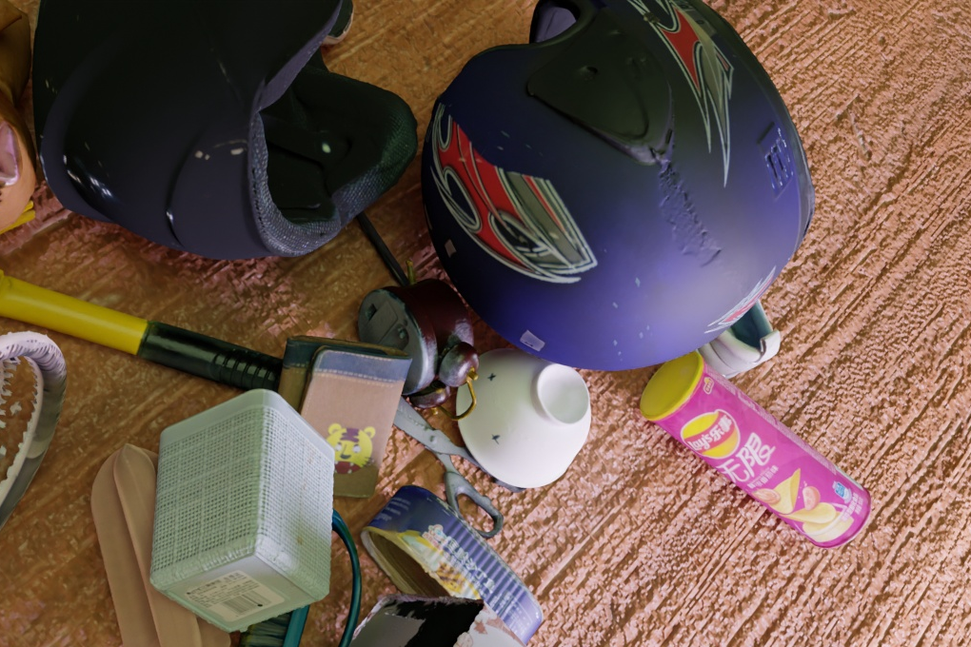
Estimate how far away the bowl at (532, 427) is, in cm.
68.8
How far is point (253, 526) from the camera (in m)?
0.495
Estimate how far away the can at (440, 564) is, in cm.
63.4
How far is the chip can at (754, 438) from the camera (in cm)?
76.6
